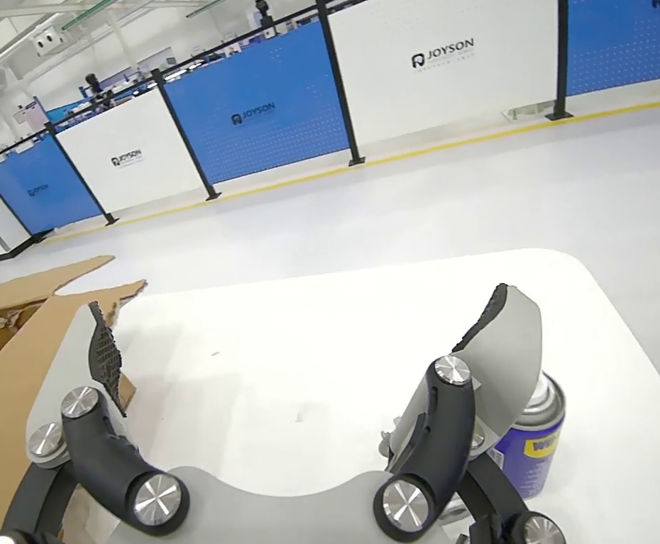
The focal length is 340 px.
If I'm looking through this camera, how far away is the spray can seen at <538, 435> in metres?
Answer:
approximately 0.19 metres
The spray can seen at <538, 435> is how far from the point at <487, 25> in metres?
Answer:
approximately 2.73 metres
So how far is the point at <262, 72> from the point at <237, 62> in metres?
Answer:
approximately 0.20 metres
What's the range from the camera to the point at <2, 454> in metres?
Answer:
approximately 0.18 metres
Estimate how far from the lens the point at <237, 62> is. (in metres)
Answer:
approximately 2.49 metres
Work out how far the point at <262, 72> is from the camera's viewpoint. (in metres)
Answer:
approximately 2.50 metres
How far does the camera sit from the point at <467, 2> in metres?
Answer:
approximately 2.12 metres
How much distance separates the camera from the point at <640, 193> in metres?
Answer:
approximately 1.53 metres
